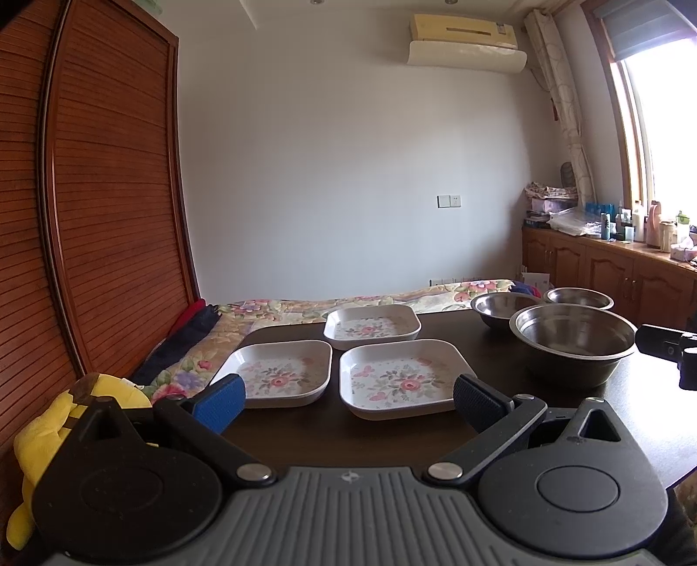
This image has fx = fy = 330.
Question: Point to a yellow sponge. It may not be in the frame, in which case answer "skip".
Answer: skip

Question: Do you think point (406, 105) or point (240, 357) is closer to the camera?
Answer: Point (240, 357).

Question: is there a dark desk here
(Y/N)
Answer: Y.

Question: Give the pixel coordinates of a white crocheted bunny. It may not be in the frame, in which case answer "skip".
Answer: skip

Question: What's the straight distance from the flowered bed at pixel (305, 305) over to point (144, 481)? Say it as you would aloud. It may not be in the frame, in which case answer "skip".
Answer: One hundred fifty-five centimetres.

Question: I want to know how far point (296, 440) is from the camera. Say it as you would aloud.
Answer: Thirty centimetres.

